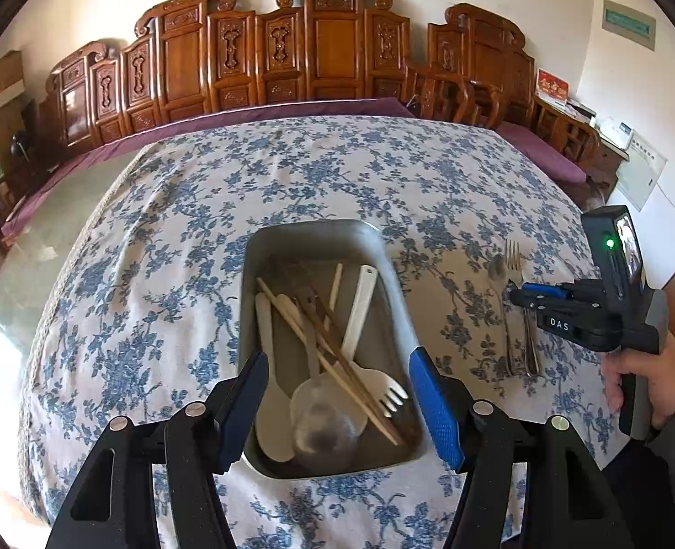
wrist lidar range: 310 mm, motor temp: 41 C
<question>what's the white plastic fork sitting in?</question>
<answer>The white plastic fork is in the grey metal tray.</answer>
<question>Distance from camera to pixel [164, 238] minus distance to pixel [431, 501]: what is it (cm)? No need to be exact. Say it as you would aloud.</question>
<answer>Seventeen centimetres.</answer>
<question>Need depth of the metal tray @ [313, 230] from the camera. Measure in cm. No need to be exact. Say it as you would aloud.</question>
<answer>Twenty-seven centimetres.</answer>
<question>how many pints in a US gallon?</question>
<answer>8 pints</answer>
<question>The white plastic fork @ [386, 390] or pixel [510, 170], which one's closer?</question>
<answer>The white plastic fork @ [386, 390].</answer>
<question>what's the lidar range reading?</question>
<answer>The wrist lidar range reads 310 mm.</answer>
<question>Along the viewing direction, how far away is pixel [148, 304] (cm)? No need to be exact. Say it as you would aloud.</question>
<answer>Twenty-five centimetres.</answer>
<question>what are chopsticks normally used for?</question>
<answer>Picking up food</answer>
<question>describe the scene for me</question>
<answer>A grey tray of mixed utensils sits on a table with a blue and white floral cloth, with more cutlery and a hand-held gripper to the right and carved wooden furniture behind.</answer>
